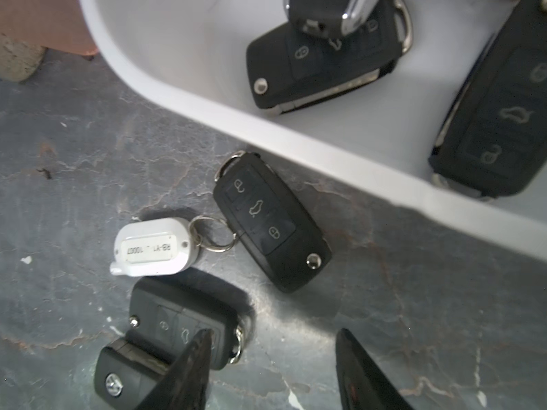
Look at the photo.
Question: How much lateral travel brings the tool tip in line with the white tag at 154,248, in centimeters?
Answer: Just about 6.9 cm to the left.

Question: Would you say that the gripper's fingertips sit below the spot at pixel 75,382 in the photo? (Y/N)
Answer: N.

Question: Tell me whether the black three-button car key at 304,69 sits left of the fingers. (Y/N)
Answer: N.

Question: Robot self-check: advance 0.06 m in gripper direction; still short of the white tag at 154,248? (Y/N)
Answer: N.

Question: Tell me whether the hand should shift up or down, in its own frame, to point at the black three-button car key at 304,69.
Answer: It's up in the gripper's frame.

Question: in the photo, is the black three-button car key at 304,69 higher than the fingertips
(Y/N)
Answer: Y.

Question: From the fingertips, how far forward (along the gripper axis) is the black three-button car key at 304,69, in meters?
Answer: Estimated 0.049 m.

